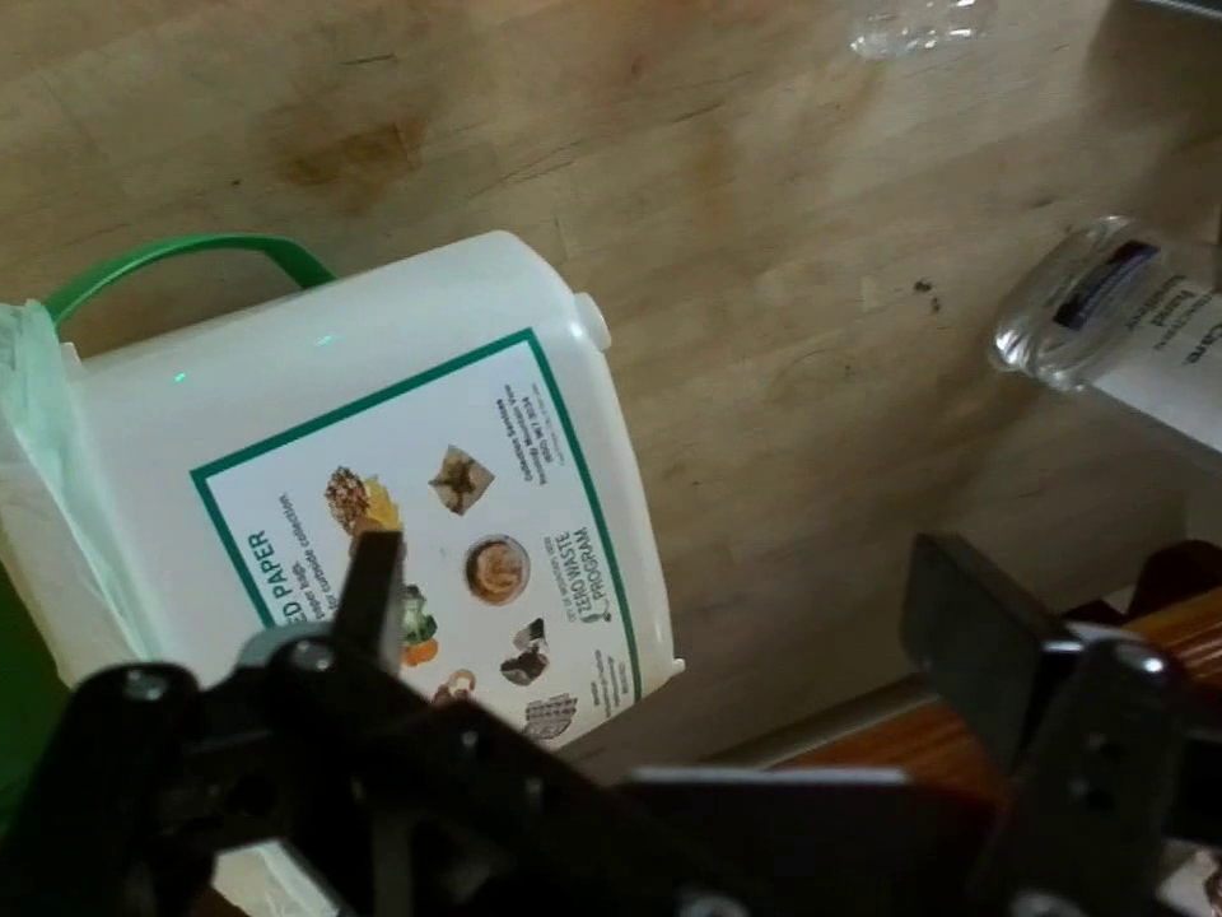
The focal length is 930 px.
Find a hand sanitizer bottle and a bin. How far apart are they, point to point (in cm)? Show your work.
Hand sanitizer bottle: at (1169, 345), depth: about 46.2 cm
Bin: at (316, 345), depth: about 31.0 cm
Offset in the image plane: about 39.6 cm
Depth offset = 46.2 - 31.0 = 15.2 cm
Straight-line distance = sqrt(offset in the image plane^2 + depth offset^2) = sqrt(39.6^2 + 15.2^2) = 42.4 cm
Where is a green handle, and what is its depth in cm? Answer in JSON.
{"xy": [203, 242], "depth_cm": 37.6}
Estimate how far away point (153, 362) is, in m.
0.311
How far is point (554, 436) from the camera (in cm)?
32.1
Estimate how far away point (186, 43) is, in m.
0.398
